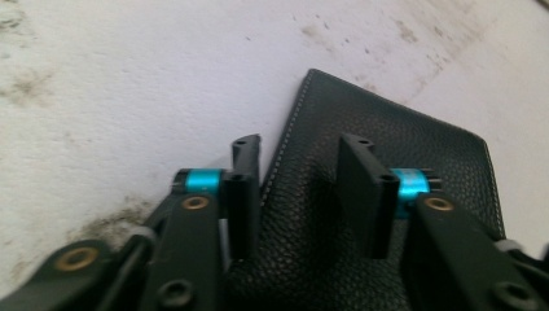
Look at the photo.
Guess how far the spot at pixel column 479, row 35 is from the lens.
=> 21.7 centimetres
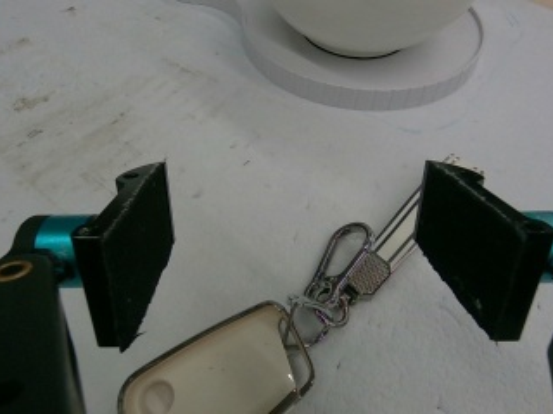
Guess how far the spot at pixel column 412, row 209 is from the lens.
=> 16.8 centimetres
